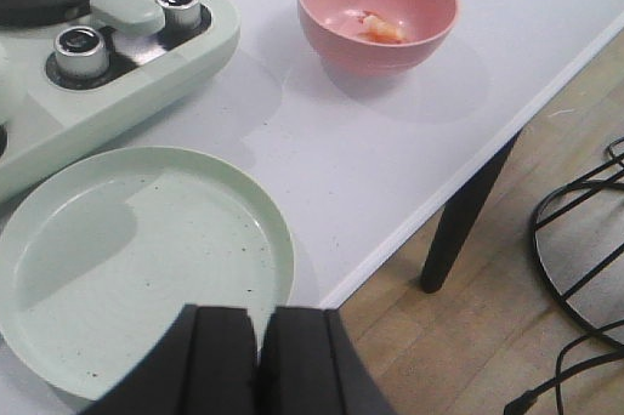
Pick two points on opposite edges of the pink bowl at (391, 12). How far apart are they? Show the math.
Physical span ≈ 13.3 cm
Edges: (299, 12), (457, 12)
Apparent span = 457 - 299 = 158 px
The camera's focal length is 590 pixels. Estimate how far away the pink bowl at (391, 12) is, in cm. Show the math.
Depth = focal length × physical span / apparent span = 590 × 13.3 / 158 = 49.7 cm
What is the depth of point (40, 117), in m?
0.38
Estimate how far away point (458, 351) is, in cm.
124.1
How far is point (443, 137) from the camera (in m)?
0.48
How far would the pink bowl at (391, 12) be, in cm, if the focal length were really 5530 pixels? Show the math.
Depth = focal length × physical span / apparent span = 5530 × 13.3 / 158 = 465.5 cm
